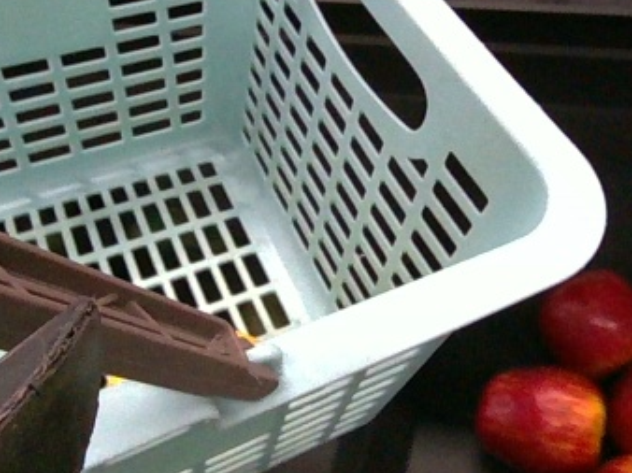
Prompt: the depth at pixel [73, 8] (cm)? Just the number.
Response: 37.7

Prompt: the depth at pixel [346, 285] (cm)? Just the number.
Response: 37.8

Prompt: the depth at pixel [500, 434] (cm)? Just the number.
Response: 44.5

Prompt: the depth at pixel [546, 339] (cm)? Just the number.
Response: 47.5

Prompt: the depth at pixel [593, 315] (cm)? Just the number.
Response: 47.1

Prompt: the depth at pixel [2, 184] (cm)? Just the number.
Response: 43.4

